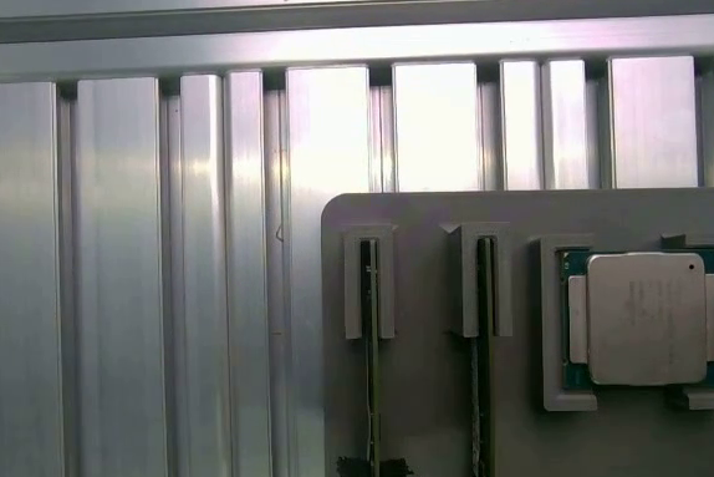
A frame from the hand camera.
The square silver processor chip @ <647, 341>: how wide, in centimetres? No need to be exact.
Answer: 4 cm
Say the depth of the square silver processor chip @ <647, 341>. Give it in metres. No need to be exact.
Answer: 0.16 m
